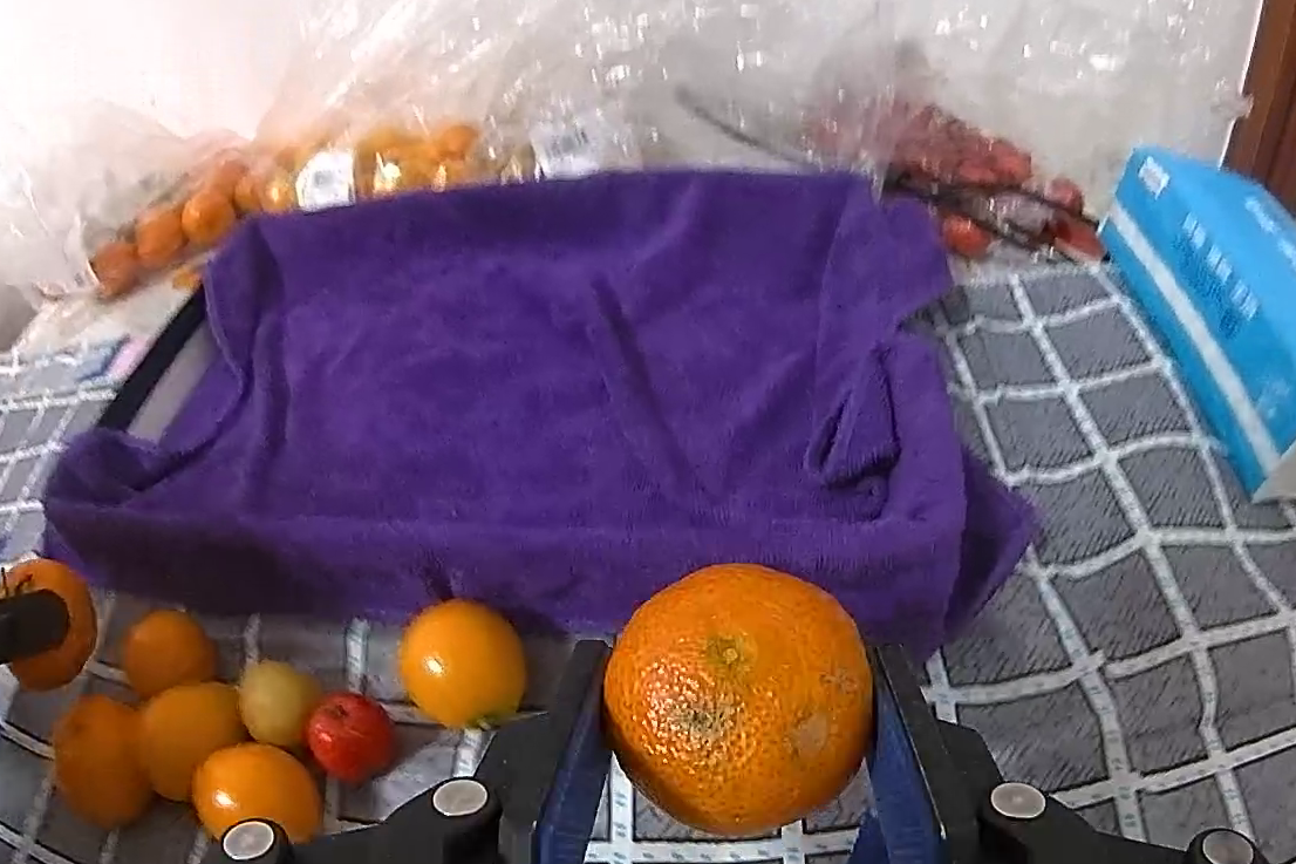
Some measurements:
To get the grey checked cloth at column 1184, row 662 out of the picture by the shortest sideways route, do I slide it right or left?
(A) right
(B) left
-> A
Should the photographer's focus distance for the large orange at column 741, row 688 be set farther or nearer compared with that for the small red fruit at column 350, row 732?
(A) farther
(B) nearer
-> B
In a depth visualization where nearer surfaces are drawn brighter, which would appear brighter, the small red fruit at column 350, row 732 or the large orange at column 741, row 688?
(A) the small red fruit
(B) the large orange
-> B
